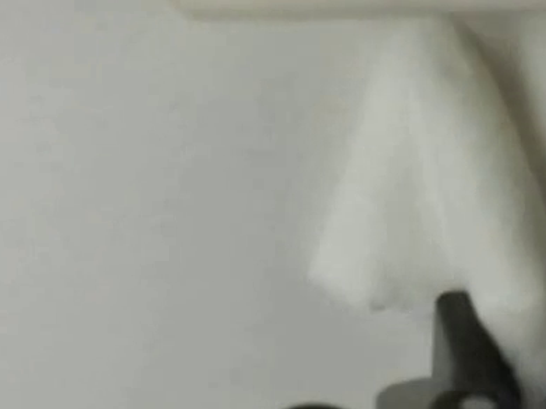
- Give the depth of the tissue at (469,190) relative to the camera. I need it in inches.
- 6 inches.
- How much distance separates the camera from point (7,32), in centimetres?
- 18 centimetres.
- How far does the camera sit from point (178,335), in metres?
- 0.19 metres.
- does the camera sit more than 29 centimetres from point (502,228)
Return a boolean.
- False
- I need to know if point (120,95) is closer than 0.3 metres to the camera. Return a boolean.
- True
